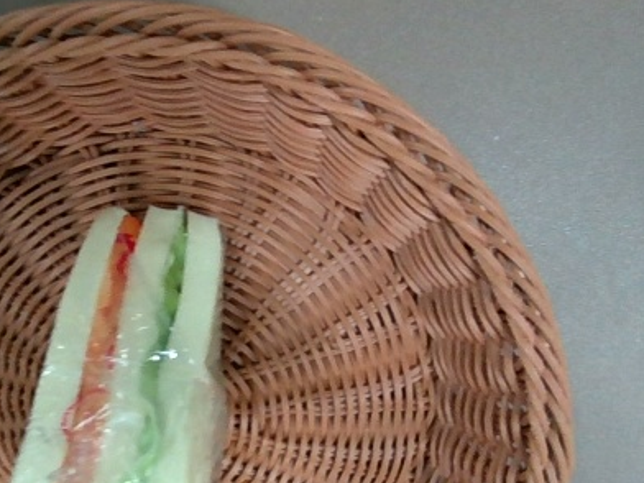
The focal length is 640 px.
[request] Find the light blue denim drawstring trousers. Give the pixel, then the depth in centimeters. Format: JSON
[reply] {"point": null, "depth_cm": null}
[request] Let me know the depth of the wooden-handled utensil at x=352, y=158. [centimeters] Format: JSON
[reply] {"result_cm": null}
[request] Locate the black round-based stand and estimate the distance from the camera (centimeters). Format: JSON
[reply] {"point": null, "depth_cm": null}
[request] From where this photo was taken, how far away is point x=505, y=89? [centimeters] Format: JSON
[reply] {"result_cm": 24.4}
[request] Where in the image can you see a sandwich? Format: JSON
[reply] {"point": [124, 452]}
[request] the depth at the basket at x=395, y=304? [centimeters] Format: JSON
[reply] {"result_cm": 24.3}
